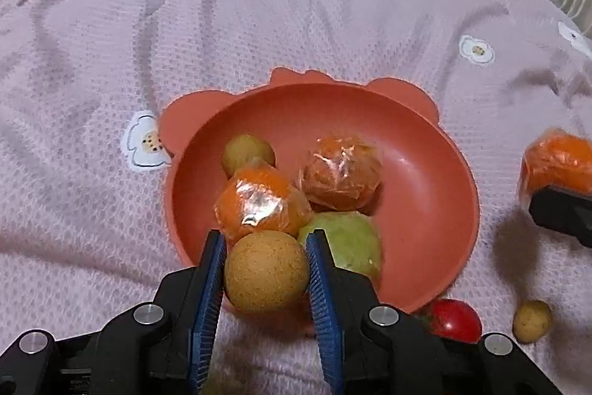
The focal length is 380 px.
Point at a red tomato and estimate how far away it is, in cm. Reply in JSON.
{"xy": [455, 320], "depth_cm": 14.1}
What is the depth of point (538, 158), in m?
0.122
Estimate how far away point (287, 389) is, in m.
0.135
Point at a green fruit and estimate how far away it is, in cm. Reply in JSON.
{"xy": [352, 233], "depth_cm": 14.4}
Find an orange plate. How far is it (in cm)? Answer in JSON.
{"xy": [424, 210], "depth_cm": 19.1}
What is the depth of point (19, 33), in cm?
21.7
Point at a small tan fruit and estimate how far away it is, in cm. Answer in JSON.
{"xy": [241, 149], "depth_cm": 18.3}
